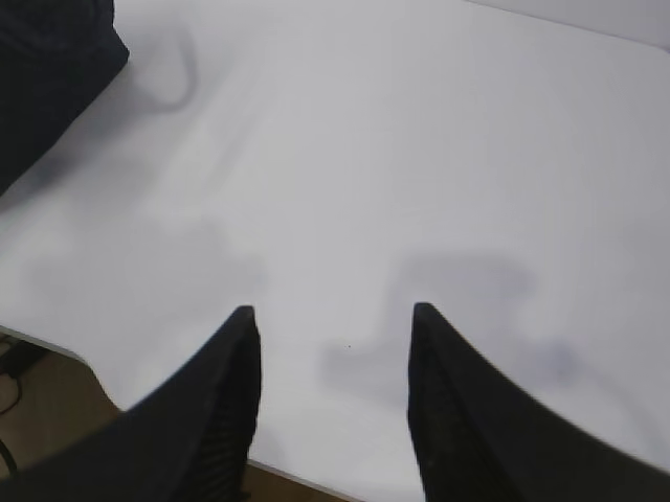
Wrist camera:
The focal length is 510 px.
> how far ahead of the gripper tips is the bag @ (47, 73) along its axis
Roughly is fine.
I'd say 13 inches.
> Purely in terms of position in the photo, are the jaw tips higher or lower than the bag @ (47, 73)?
In the photo, the jaw tips appear lower than the bag @ (47, 73).
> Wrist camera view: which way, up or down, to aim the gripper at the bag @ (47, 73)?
Head up to aim at the bag @ (47, 73).
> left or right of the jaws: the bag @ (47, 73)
It's left for the bag @ (47, 73).
